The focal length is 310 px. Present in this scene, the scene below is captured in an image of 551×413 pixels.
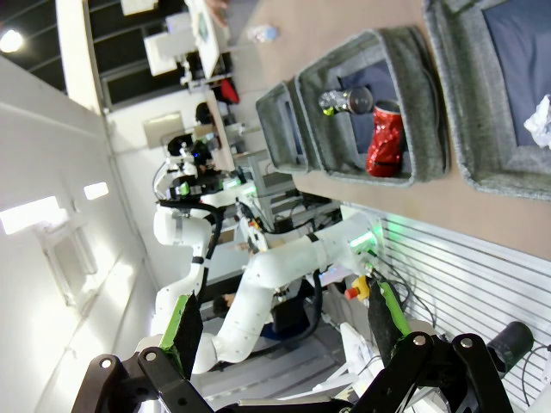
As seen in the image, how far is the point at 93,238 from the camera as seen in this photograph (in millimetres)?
3334

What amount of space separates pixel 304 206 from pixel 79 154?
3.06 m

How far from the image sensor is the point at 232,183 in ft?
9.03

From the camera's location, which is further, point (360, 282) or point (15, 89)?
point (15, 89)

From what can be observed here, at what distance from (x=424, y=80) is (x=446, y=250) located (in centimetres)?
44.4

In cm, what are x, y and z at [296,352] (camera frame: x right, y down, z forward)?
(33.8, 209.5, 445.6)

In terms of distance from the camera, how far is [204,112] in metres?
2.45

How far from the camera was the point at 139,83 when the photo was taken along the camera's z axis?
5.37 meters

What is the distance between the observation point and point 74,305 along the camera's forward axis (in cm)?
233.5

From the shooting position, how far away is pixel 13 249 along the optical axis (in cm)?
169.1

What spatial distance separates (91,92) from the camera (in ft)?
15.68

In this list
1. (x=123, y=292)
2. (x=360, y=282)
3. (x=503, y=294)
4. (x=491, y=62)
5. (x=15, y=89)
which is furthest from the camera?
(x=123, y=292)

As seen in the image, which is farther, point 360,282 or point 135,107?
point 135,107

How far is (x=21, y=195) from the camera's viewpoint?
1.98 metres

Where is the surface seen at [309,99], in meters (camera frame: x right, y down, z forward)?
(0.071, -0.230, 0.601)

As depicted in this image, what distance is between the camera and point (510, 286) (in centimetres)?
47.7

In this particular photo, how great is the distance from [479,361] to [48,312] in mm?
2672

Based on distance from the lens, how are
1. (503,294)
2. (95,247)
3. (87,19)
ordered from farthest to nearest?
1. (87,19)
2. (95,247)
3. (503,294)

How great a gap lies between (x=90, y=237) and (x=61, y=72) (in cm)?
355.8

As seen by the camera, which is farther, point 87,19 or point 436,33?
point 87,19

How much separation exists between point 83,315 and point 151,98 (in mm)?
4421

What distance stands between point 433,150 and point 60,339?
8.760ft

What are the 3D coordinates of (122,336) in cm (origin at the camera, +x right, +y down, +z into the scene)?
(-173.9, 141.0, 313.7)
